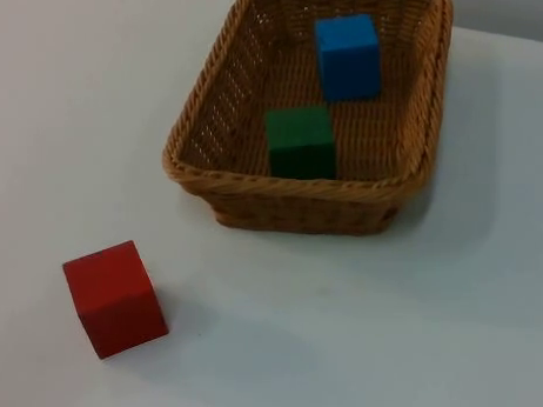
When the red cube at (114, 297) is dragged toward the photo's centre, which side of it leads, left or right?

Right

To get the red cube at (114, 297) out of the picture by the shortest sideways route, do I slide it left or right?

Left

